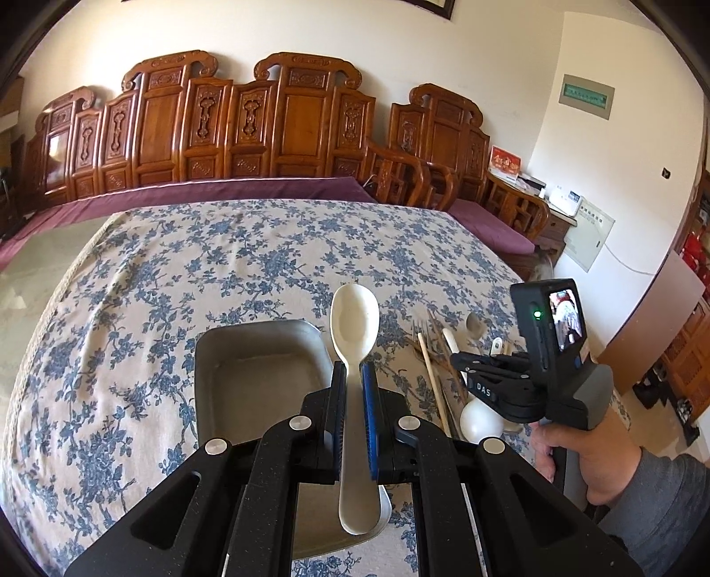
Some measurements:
### Can you estimate how far the spot at (158, 149) is from the spot at (263, 231), in millimeters? Answer in JSON.
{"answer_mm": 1006}

### Can you tell how far the spot at (305, 162) is from the camera, in millimeters? Answer in JSON.
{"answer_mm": 1167}

### What depth would a depth sensor at the camera report for the spot at (263, 231), in millimeters? Answer in JSON.
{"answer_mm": 504}

